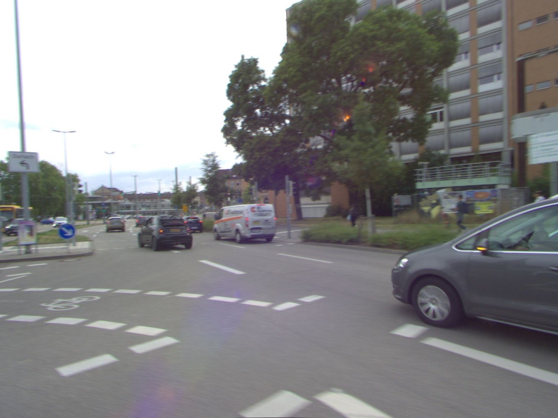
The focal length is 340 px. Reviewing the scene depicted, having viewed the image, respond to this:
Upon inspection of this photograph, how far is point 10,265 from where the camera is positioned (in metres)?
10.6

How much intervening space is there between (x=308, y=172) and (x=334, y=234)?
13258 millimetres

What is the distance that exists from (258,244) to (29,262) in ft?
31.5

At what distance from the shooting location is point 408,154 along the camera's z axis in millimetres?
51294

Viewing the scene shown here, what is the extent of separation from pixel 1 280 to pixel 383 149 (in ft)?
44.3

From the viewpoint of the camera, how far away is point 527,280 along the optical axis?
12.0 ft

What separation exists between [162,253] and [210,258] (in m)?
2.97

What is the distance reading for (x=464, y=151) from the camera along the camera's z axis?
1825 inches

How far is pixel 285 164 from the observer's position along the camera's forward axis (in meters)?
28.8

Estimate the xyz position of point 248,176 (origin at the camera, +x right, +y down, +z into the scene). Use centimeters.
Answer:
(-317, -317, 3477)

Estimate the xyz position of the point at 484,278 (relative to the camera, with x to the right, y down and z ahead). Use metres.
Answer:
(2.40, 0.79, 4.04)

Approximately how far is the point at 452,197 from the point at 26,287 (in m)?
20.8

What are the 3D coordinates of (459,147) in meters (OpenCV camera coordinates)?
(24.20, -7.92, 46.73)

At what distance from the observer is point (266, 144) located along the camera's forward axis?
28.7 meters

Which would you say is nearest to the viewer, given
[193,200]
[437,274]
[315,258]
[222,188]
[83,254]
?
[437,274]

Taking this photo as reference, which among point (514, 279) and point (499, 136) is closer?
point (514, 279)

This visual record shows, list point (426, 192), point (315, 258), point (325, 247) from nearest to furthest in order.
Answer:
point (315, 258) < point (325, 247) < point (426, 192)

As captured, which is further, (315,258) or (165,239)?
(165,239)

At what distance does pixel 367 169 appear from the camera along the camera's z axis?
13.5m

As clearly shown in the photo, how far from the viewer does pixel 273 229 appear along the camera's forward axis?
1756cm

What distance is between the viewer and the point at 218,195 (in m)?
30.6

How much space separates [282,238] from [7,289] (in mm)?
14156
